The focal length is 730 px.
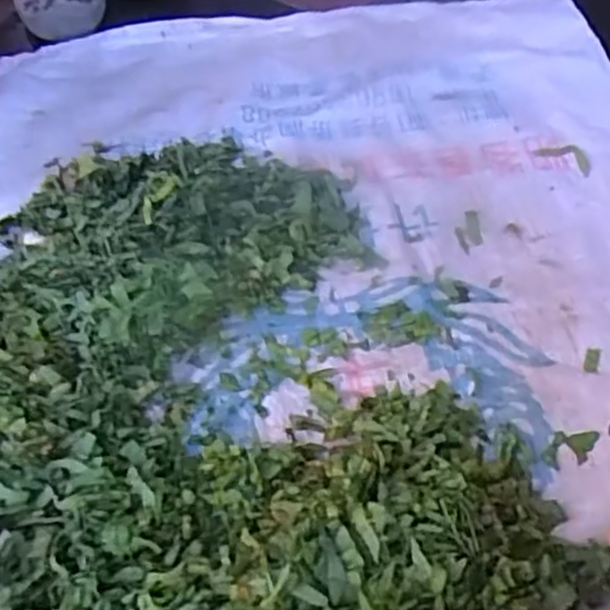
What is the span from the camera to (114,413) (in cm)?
45.9

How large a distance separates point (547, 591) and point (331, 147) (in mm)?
407

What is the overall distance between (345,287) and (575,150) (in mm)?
248

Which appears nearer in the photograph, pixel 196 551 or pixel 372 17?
pixel 196 551

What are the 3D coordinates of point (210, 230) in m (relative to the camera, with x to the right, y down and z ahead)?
(-0.071, -0.056, 0.540)

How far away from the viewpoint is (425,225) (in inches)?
22.76

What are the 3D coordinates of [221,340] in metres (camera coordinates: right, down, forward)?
(-0.059, 0.025, 0.512)

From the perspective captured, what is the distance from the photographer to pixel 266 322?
0.526 meters

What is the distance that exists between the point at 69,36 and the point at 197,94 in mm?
187

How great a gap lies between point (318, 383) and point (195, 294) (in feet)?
0.337

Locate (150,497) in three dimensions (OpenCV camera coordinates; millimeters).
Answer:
(-87, 108, 410)

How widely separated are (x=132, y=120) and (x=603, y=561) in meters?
0.524

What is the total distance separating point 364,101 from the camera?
677 millimetres

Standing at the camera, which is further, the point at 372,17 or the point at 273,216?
the point at 372,17

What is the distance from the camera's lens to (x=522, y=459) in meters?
0.446

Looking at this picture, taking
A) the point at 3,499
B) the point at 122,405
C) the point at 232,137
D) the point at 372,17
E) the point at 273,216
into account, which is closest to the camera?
the point at 3,499

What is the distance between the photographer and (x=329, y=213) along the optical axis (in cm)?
57.6

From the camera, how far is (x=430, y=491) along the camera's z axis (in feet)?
1.291

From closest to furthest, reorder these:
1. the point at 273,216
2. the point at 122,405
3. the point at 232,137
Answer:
the point at 122,405, the point at 273,216, the point at 232,137

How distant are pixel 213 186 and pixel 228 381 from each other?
0.492 ft

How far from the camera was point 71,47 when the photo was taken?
76.7cm

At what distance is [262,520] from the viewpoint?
1.367 feet

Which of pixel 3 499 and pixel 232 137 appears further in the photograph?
pixel 232 137
